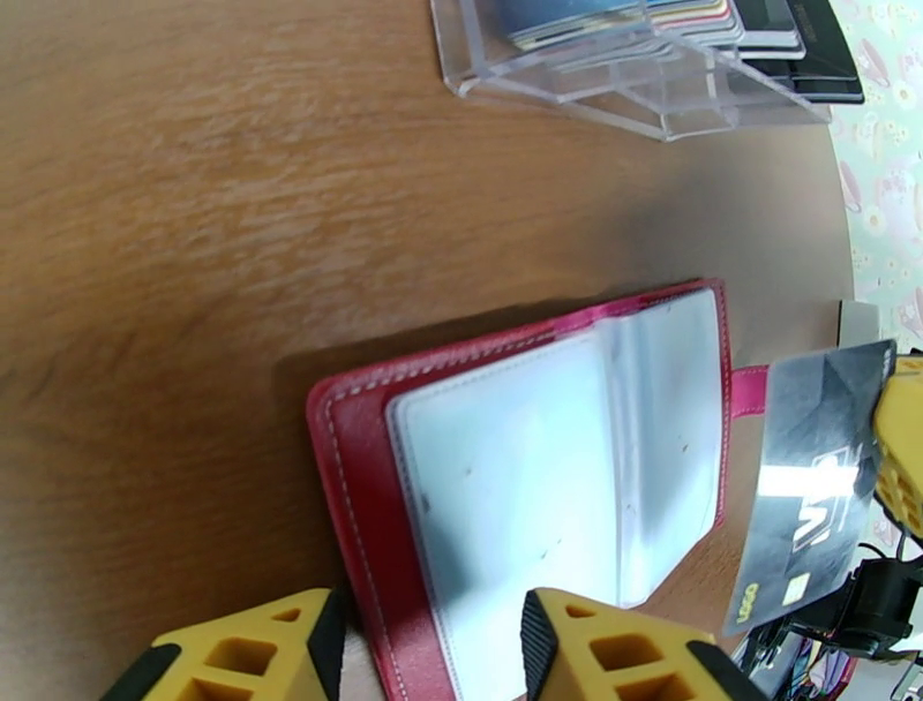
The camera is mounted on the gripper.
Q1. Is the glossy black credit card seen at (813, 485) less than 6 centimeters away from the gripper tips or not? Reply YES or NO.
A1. NO.

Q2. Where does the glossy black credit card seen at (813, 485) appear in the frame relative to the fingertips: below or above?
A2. Above.

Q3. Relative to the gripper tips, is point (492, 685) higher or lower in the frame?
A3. Lower.

